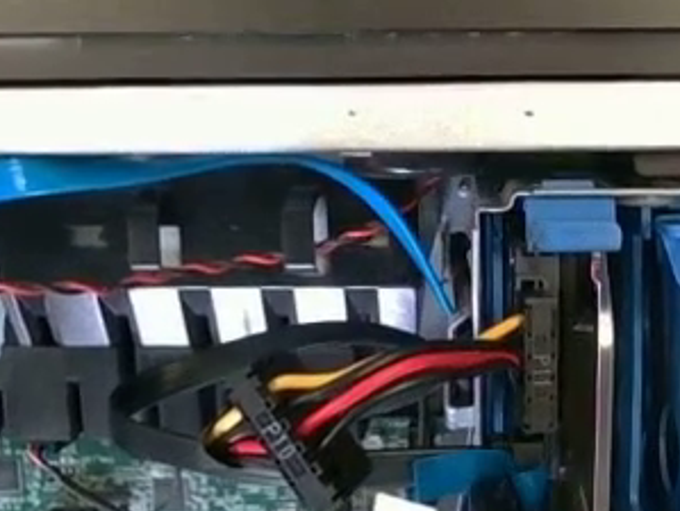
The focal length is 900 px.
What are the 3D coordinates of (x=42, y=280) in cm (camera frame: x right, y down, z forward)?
(-7.2, 0.6, 23.1)

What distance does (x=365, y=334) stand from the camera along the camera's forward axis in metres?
0.22

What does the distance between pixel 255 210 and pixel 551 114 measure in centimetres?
9.4

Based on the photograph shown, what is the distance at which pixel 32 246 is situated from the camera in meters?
0.23

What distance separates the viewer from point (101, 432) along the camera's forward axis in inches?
9.65

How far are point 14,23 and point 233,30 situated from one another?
0.04m

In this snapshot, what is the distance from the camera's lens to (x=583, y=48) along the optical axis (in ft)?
0.45

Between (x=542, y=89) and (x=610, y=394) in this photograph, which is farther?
(x=610, y=394)

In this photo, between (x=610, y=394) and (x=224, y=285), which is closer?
(x=610, y=394)

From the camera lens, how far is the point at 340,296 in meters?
0.22

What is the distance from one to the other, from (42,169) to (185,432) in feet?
0.33

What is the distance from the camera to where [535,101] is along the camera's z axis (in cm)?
14.0

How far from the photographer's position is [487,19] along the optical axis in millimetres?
138

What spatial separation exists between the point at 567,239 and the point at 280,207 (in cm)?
8.2

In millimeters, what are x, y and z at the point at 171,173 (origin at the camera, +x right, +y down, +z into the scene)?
(-30, -15, 170)

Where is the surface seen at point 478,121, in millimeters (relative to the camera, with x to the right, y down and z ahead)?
(22, -21, 142)

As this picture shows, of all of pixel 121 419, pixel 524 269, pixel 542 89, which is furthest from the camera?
pixel 121 419

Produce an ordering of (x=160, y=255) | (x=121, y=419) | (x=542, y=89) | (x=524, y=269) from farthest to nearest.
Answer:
1. (x=121, y=419)
2. (x=160, y=255)
3. (x=524, y=269)
4. (x=542, y=89)

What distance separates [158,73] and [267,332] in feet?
0.28

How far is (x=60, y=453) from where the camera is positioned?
1.082 feet

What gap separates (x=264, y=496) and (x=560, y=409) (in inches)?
7.06

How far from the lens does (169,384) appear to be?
229mm
